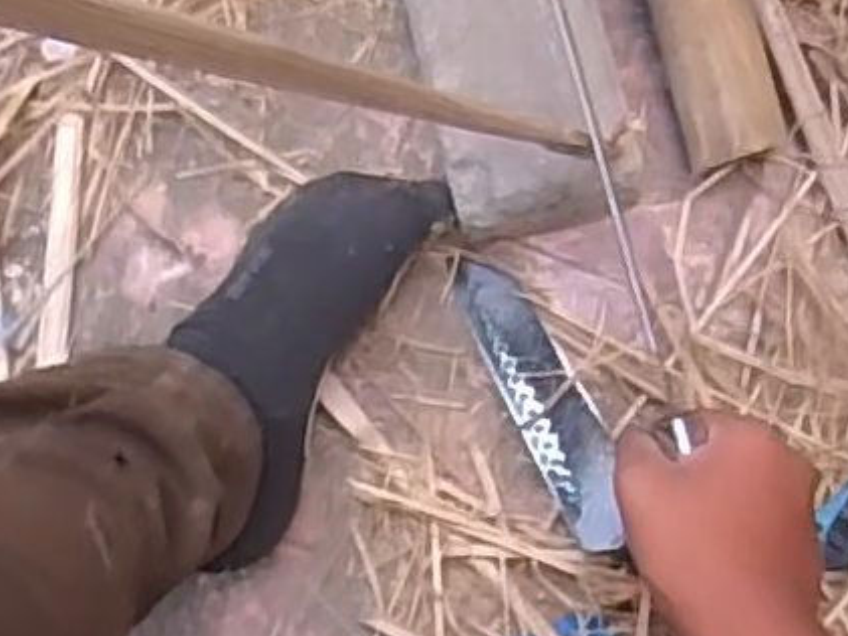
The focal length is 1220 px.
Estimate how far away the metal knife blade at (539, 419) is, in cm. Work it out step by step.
Edges: (470, 259), (623, 549)
Actual size ~ 17.9 cm
Apparent size = sqrt((623 - 470)**2 + (549 - 259)**2) = 328 px
Distance = focal length * actual size / apparent size = 1220 * 17.9 / 328 = 66.6 cm
